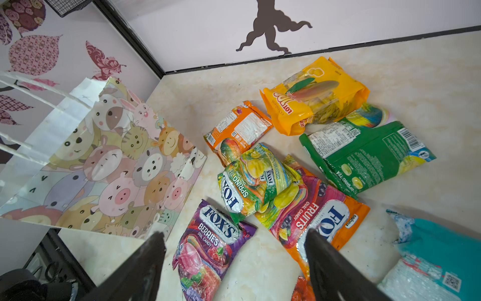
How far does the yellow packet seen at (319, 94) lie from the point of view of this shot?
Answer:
Looks like 32.3 cm.
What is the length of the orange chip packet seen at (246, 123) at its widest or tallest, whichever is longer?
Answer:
I make the orange chip packet seen at (246, 123) about 15.0 cm.
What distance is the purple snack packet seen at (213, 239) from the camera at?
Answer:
It's roughly 30.7 cm from the lens.
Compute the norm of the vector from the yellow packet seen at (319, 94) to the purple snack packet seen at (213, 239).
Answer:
That's roughly 32.4 cm.
